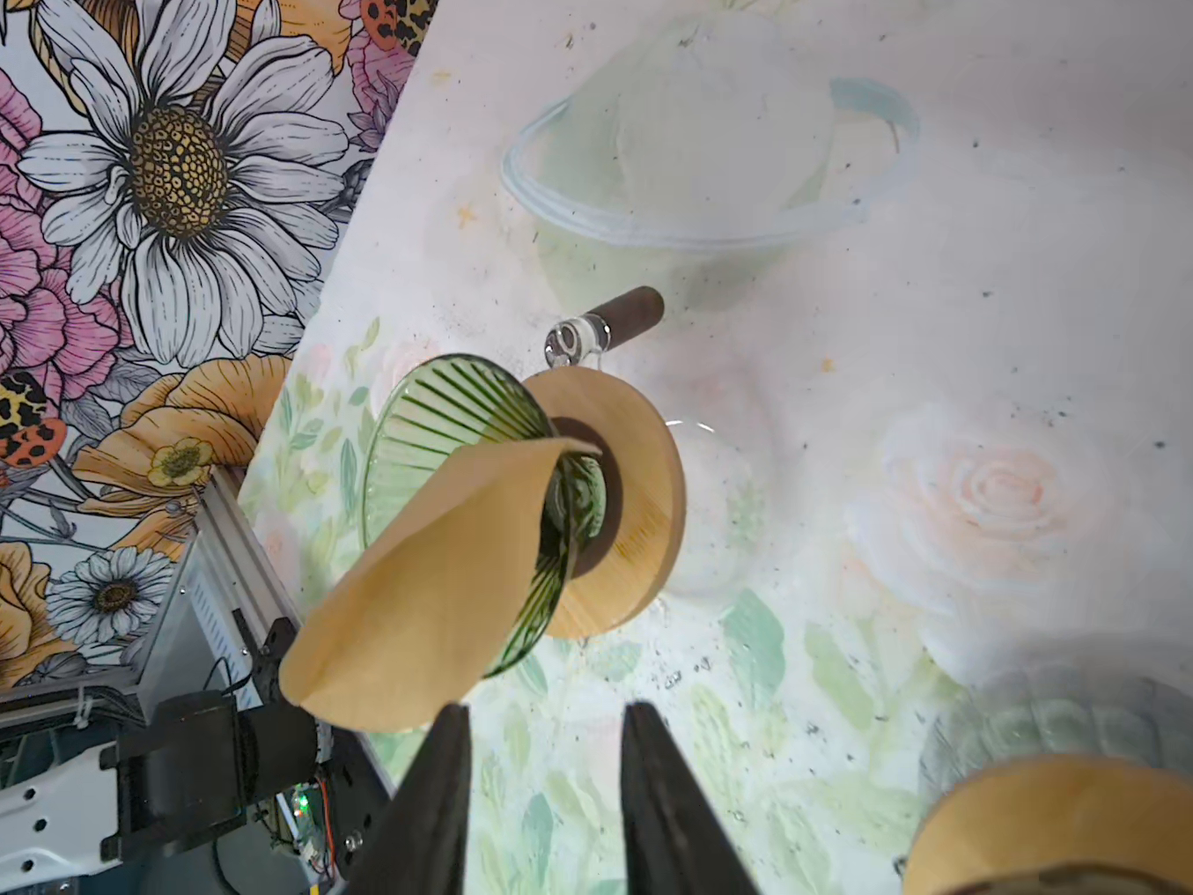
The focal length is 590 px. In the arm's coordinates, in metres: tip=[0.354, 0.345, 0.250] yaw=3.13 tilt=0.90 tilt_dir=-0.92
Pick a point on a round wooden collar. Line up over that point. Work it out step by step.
Round wooden collar: at (637, 516)
Spot straight below the gripper: (846, 596)
Gap right in the picture ≈ -0.041 m
Gap up in the picture ≈ 0.034 m
Picture right, in the arm's axes = (cos(yaw), sin(yaw)) = (cos(3.13), sin(3.13)) = (-1.000, 0.012)
Picture up, in the arm's axes = (-sin(yaw), cos(yaw)) = (-0.012, -1.000)
Move = gap right * picture right + gap up * picture up = -0.041 * (-1.000, 0.012) + 0.034 * (-0.012, -1.000) = (0.041, -0.034) m
Goal = tip + move = (0.354, 0.345) + (0.041, -0.034) = (0.395, 0.311) m
Distance to move = sqrt(0.041^2 + (-0.034)^2) = 0.053 m
Lined up already (within 0.02 m)? 0.053 >= 0.02, so no
